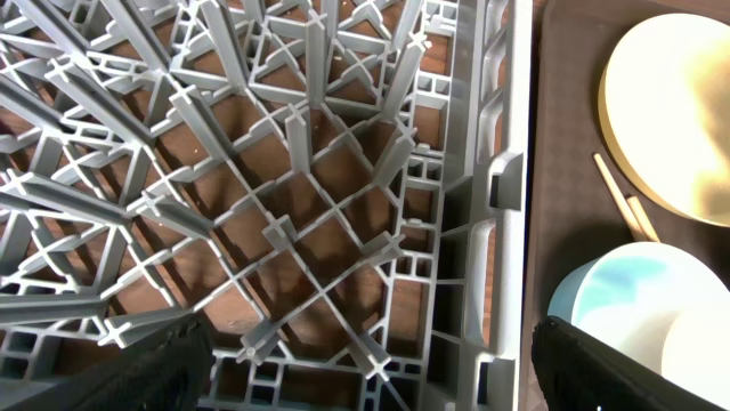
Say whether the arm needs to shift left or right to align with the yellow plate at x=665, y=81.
Should be right.
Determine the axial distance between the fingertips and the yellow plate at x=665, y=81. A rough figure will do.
26 cm.
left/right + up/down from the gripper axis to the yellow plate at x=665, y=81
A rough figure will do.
It's 26 cm to the right and 3 cm up.
